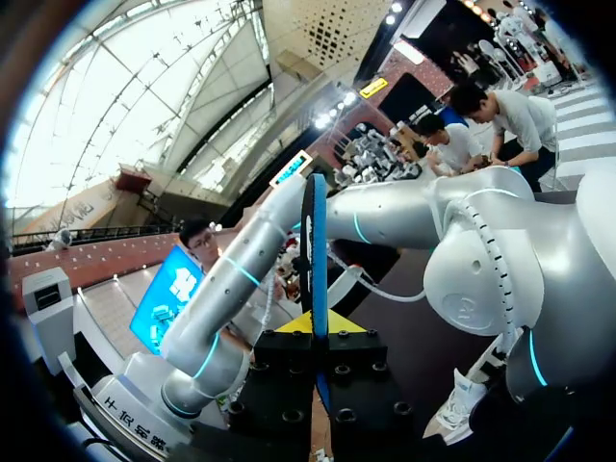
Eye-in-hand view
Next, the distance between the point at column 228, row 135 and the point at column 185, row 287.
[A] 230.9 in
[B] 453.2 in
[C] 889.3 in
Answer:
A
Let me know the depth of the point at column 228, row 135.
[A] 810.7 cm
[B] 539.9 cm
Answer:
B
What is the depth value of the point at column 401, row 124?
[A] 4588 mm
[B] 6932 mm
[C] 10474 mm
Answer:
A
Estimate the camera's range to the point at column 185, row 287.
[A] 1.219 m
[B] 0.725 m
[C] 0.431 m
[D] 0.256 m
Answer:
A
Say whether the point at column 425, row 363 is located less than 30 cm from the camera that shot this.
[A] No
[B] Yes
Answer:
A
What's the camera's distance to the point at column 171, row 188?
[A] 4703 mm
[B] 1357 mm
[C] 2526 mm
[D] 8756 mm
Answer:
A
